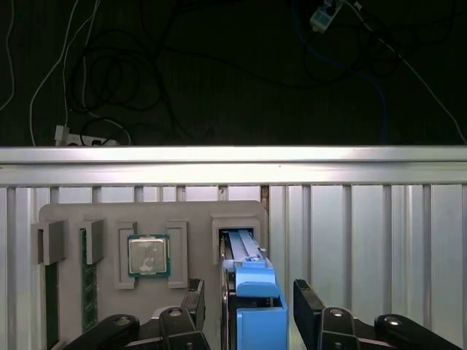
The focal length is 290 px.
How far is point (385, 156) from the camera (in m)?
0.28
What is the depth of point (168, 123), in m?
1.10
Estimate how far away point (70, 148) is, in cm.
27.1
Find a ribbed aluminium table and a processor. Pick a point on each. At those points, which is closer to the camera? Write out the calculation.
Ribbed aluminium table: at (365, 233), depth ~ 27.9 cm
Processor: at (147, 255), depth ~ 25.3 cm
Comparison: 25.3 < 27.9
Answer: processor
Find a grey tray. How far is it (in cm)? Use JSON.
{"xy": [110, 214], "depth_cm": 26.3}
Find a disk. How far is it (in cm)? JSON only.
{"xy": [259, 307], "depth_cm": 12.4}
